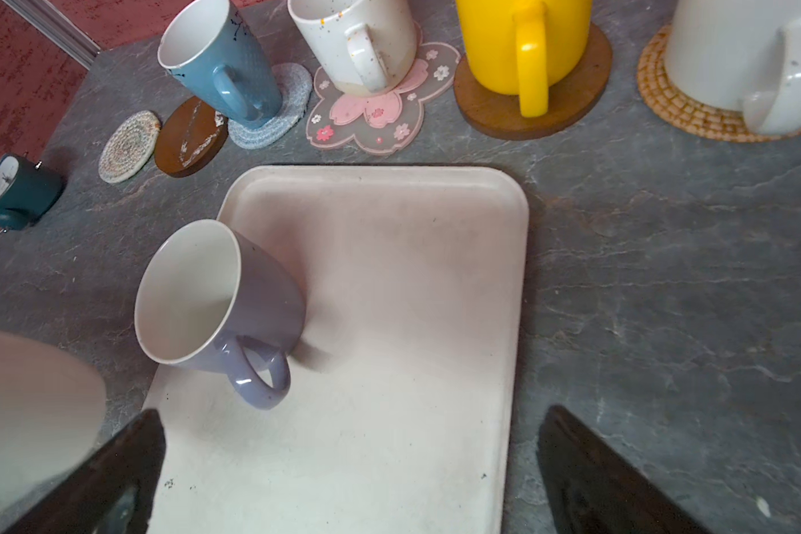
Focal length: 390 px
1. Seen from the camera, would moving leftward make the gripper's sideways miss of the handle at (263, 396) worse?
no
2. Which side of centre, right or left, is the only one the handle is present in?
left
